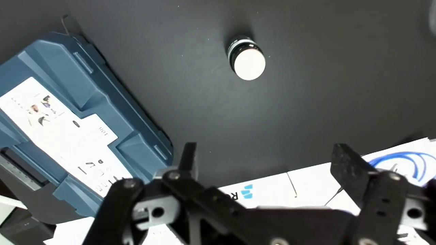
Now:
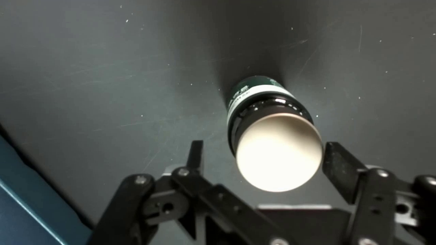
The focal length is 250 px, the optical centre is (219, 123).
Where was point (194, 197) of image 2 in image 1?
on the gripper
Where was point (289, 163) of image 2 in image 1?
[253, 67]
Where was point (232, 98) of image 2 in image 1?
[230, 45]
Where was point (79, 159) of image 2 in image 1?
[147, 79]
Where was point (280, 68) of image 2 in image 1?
[252, 31]
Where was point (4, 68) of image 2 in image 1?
[112, 29]
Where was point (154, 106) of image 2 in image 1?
[189, 50]
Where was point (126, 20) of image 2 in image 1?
[178, 5]
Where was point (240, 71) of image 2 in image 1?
[233, 32]
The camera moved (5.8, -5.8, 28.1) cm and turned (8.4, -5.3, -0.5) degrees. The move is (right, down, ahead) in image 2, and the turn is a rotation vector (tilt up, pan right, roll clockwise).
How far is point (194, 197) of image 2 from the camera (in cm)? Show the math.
Match in image 1: it moves with the camera, so can't triangulate
Depth by eye ≈ 9.6 cm
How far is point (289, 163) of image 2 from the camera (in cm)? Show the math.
Match in image 1: (253, 67)
Lens distortion: small
Corrected for the turn = (253, 67) rotated by (-8.4, 5.3, 0.5) degrees = (276, 104)
Shift in y = 104 − 163 = -59 px
Pixels from centre = 104 − 123 = -19 px
Depth = (focal length × move down − pixels from centre × move ahead) / shift = (250 × (-5.8) − (-19) × 28.1) / (-59) = (-1450 − (-533.9)) / (-59) = -916.1 / (-59) = 15.5 cm
